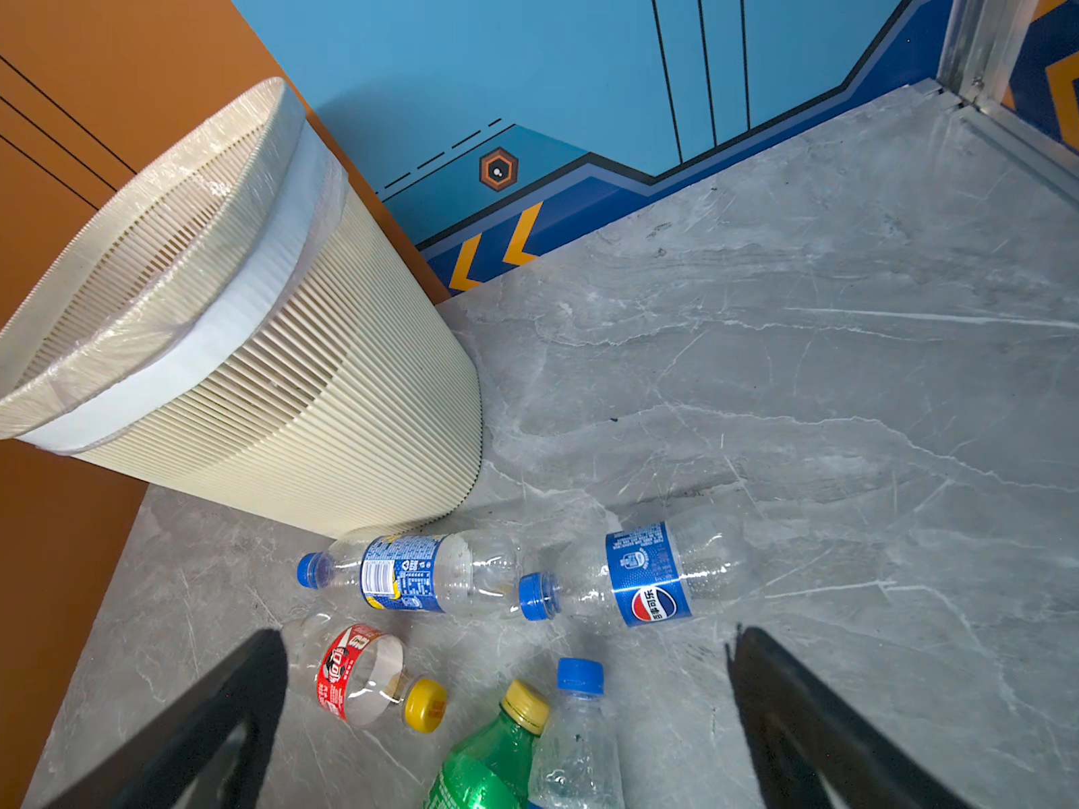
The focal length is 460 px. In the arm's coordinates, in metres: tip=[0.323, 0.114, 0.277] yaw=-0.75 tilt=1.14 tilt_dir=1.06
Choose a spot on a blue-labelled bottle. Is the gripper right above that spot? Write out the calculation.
Blue-labelled bottle: pixel (667, 571)
Going straight down, the gripper lands at: (693, 707)
Offset right in the image ≈ 0.008 m, ignoring height (the point only appears left of the landing spot because of the viewpoint)
Offset up in the image ≈ 0.063 m
Image right, in the arm's axes = (cos(yaw), sin(yaw)) = (cos(-0.75), sin(-0.75)) = (0.732, -0.682)
Image up, in the arm's axes = (-sin(yaw), cos(yaw)) = (0.682, 0.732)
Move = offset right × image right + offset up × image up = 0.008 × (0.732, -0.682) + 0.063 × (0.682, 0.732) = (0.049, 0.041) m
Target = tip + move = (0.323, 0.114) + (0.049, 0.041) = (0.372, 0.155) m
Distance to move = √(0.049² + 0.041²) = 0.064 m
Lined up (within 0.02 m)? 0.064 ≥ 0.02, so no
